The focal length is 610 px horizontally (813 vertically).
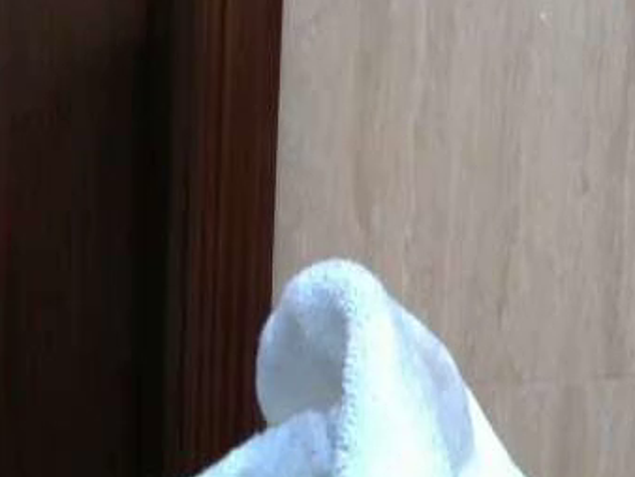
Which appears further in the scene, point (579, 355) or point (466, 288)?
point (579, 355)

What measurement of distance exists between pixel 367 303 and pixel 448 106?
39.8 centimetres

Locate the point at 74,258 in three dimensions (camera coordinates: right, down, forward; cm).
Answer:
(-20.2, 1.3, 52.1)

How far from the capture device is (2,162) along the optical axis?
502mm

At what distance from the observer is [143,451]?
50.6cm

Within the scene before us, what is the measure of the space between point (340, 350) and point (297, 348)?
21 millimetres

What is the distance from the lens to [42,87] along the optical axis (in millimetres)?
512

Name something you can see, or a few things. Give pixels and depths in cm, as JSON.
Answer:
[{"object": "towel", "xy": [361, 434], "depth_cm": 17.2}]

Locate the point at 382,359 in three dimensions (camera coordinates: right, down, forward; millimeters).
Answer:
(20, 27, 182)

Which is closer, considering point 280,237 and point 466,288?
point 280,237

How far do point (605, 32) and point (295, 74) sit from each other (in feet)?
1.171

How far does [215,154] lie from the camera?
0.464 meters

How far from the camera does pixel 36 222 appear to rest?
1.675ft

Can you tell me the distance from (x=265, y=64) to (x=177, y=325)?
16.2cm

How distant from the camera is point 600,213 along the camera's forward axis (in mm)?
646

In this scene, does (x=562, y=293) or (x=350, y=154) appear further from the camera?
(x=562, y=293)

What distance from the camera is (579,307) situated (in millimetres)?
635

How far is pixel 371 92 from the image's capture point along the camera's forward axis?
52.7cm
